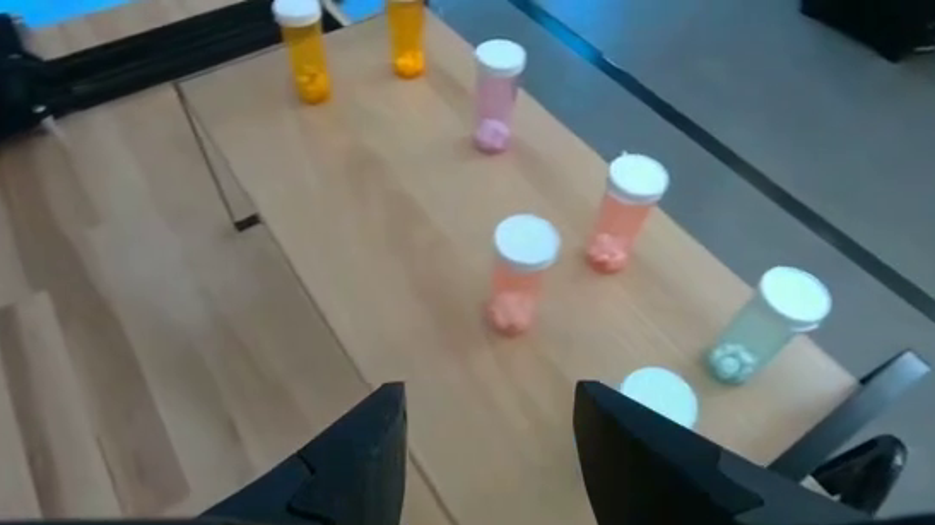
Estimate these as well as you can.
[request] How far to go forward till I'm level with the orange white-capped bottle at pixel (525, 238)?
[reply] 12.7 centimetres
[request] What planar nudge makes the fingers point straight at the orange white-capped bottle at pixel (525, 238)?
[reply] 2.1 centimetres right; 0.2 centimetres up
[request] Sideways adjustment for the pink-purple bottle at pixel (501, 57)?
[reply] 1.8 centimetres right
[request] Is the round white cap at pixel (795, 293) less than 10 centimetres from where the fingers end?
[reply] No
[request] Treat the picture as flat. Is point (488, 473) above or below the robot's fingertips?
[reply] Below
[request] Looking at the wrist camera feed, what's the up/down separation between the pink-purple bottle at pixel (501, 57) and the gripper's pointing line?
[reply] 7.7 centimetres up
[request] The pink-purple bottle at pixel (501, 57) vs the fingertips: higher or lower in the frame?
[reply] Higher
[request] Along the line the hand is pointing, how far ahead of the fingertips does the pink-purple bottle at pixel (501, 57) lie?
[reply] 22.8 centimetres
